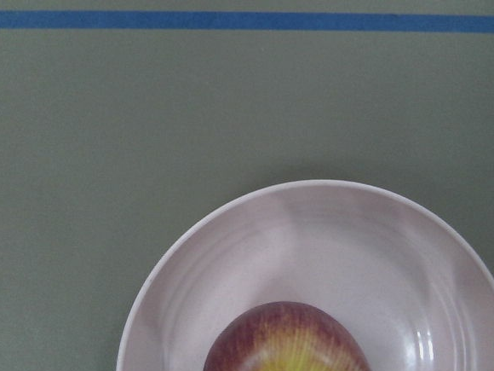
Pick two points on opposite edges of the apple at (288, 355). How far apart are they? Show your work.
Actual size ≈ 6.5 cm
Opposite edges: (208, 355), (363, 355)
Size in the image = 363 − 208 = 155 px
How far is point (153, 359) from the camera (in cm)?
20.7
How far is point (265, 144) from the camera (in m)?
0.222
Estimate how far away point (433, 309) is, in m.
0.218
